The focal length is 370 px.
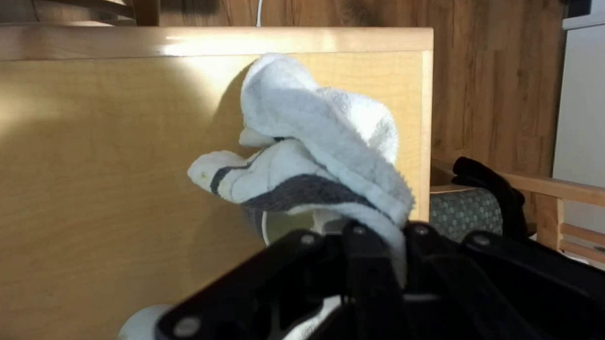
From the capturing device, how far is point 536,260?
0.109 meters

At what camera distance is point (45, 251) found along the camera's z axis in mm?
298

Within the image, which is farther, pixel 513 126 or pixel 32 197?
pixel 513 126

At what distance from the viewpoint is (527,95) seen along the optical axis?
163.5cm

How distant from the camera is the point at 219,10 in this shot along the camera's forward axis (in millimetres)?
1008

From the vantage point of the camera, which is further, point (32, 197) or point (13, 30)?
point (32, 197)

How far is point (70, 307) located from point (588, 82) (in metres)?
2.098

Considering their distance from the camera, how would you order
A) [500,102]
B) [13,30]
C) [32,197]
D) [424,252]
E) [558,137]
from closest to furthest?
[424,252], [13,30], [32,197], [500,102], [558,137]

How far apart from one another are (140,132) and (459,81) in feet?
4.614

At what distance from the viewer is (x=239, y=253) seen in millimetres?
365

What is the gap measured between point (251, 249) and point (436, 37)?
126.9 centimetres

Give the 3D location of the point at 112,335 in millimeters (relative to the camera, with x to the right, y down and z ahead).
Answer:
(-173, 151, 331)

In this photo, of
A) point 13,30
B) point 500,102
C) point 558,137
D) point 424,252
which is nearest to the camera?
point 424,252

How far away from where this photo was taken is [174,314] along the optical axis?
0.286ft

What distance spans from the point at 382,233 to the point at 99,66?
0.266 m

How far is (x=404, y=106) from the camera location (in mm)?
405

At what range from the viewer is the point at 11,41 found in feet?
0.861

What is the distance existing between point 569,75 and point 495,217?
1241 millimetres

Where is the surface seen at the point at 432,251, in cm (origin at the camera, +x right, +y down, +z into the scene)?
(4.1, 2.6, 11.4)

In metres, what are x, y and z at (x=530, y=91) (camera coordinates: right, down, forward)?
(1.010, -0.351, 1.638)

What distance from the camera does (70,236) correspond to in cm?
30.3

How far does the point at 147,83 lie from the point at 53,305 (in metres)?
0.204

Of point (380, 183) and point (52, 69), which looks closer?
point (380, 183)
